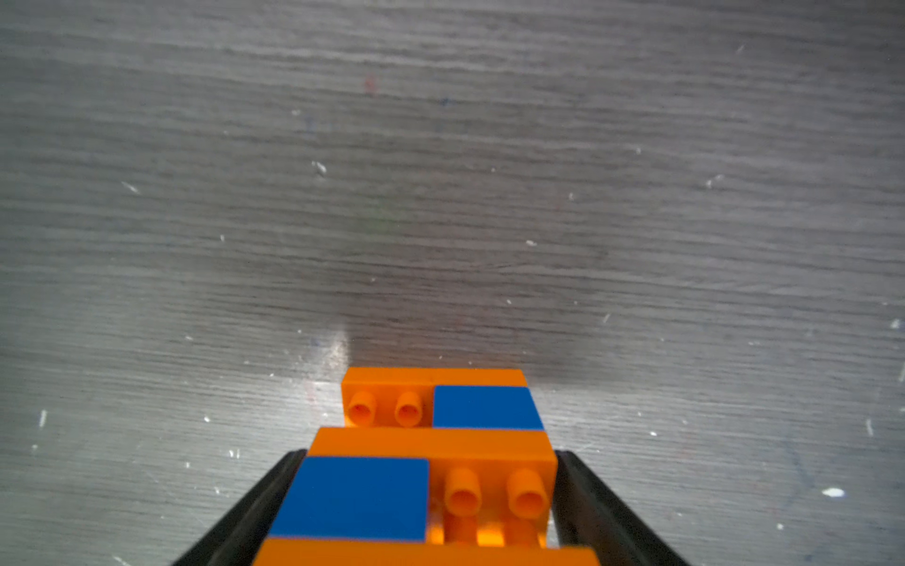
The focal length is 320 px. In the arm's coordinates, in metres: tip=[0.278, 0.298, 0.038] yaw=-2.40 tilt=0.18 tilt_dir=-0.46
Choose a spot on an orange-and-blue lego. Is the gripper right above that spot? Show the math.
Orange-and-blue lego: pixel (431, 441)
Spot straight below the gripper: (448, 407)
Gap right in the image ≈ -0.004 m
Gap up in the image ≈ 0.015 m, ignoring height (the point only appears below the landing spot because of the viewpoint)
Image right, in the arm's axes = (cos(yaw), sin(yaw)) = (cos(-2.40), sin(-2.40)) = (-0.737, -0.675)
Image up, in the arm's axes = (-sin(yaw), cos(yaw)) = (0.675, -0.737)
Move = gap right * image right + gap up * image up = -0.004 * (-0.737, -0.675) + 0.015 * (0.675, -0.737) = (0.013, -0.008) m
Goal = tip + move = (0.278, 0.298) + (0.013, -0.008) = (0.291, 0.290) m
Length of the move = sqrt(0.013^2 + (-0.008)^2) = 0.015 m
Lined up (within 0.02 m)? 0.015 < 0.02, so yes
